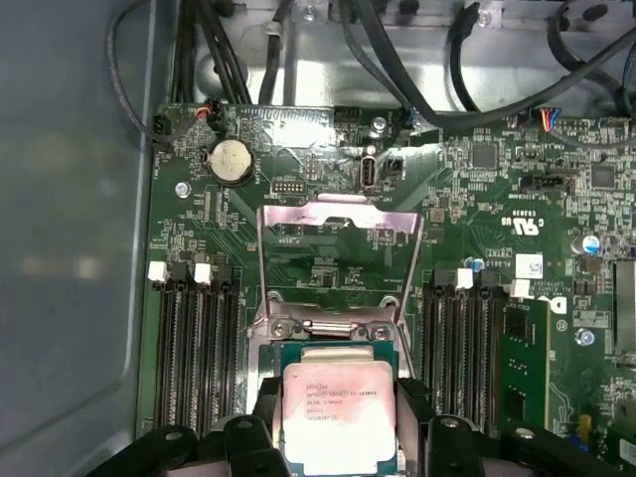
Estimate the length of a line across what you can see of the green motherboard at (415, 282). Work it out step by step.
Real span ≈ 21.9 cm
Edges: (148, 265), (617, 295)
Span in the image = √((617 - 148)² + (295 - 265)²) = 470 px
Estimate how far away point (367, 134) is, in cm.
19.4
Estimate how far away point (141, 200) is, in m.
0.19
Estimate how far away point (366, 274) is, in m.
0.19
